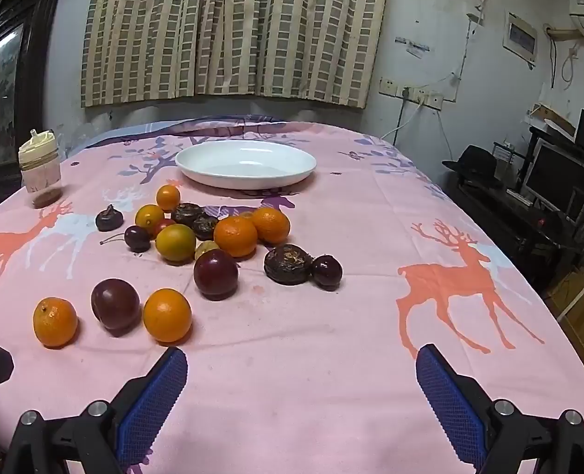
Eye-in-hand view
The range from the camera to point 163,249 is 25.9 centimeters.
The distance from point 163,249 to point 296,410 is 19.3 centimeters.
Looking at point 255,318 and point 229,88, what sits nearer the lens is point 255,318.
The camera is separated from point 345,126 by 129.6 centimeters.
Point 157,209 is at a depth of 30.5 centimeters.
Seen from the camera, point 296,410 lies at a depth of 14.5 centimeters.
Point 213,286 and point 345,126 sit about 125.8 centimeters from each other.
